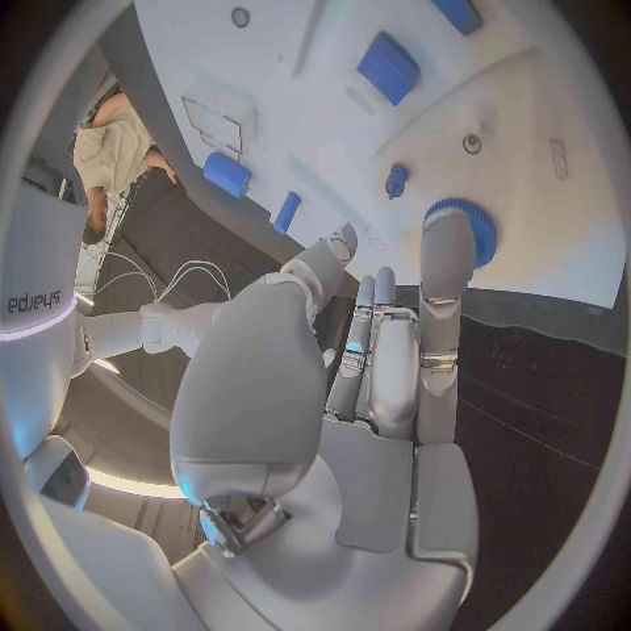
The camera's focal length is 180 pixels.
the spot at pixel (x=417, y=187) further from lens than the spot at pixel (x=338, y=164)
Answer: no
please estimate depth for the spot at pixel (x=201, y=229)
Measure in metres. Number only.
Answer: 0.994
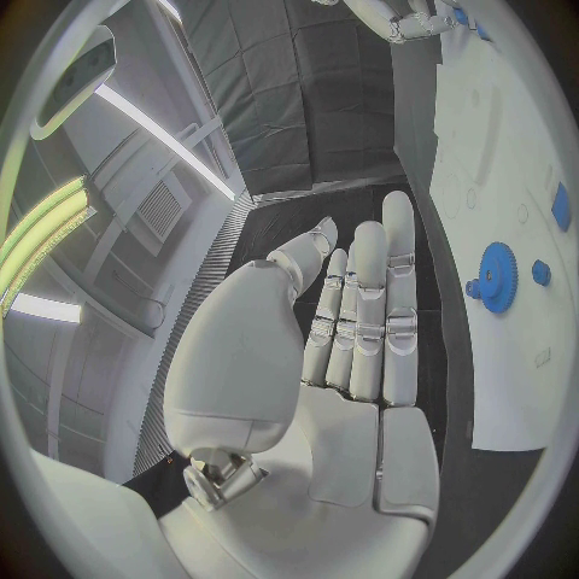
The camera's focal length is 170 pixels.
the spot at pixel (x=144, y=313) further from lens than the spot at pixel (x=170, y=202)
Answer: no
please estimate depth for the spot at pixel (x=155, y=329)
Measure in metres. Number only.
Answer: 1.159
